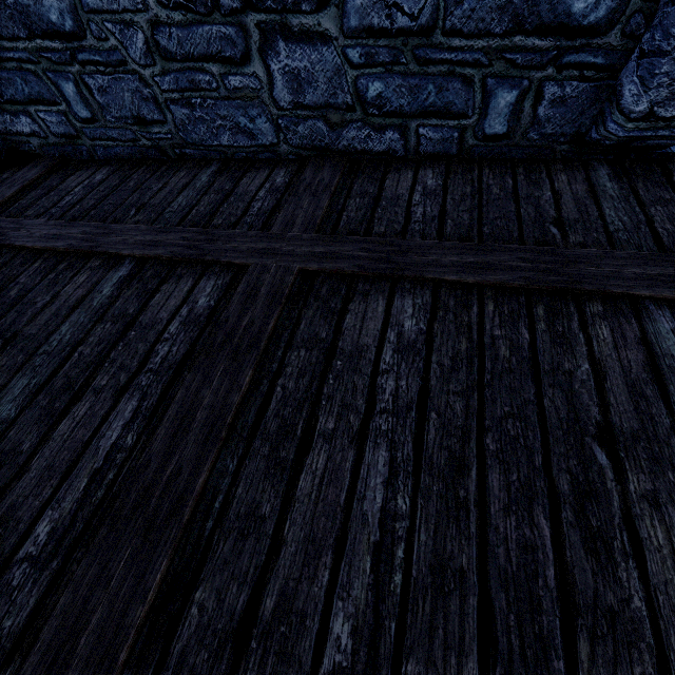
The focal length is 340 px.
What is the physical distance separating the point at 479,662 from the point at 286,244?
2.06 metres

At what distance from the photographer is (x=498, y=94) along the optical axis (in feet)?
7.33

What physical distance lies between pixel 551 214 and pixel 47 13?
383cm

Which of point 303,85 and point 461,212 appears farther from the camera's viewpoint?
point 303,85

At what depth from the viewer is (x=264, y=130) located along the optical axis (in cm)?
279

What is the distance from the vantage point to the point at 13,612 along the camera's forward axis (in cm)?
115

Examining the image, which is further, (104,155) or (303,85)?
(104,155)

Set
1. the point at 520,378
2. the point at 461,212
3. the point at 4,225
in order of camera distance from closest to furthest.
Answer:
1. the point at 520,378
2. the point at 461,212
3. the point at 4,225

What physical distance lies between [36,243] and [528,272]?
3337 millimetres

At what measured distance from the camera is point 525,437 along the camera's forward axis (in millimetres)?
1297

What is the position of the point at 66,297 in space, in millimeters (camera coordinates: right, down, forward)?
(-1706, -249, 2129)

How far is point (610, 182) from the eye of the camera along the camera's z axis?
7.20ft

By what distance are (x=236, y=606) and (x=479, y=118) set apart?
9.92 ft

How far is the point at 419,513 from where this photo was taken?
1.18 m

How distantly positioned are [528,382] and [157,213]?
2.77 m

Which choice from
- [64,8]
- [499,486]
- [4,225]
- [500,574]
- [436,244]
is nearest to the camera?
[500,574]

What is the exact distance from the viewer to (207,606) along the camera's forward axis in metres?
1.09

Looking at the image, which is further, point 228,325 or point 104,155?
point 104,155

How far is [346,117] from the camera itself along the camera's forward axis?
2.56 m

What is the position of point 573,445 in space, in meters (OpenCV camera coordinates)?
(0.88, 0.40, 1.26)

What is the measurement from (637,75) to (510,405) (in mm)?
2056

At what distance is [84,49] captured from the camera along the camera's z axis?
8.59 ft

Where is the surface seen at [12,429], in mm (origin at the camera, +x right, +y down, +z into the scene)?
(-1528, 433, 1585)
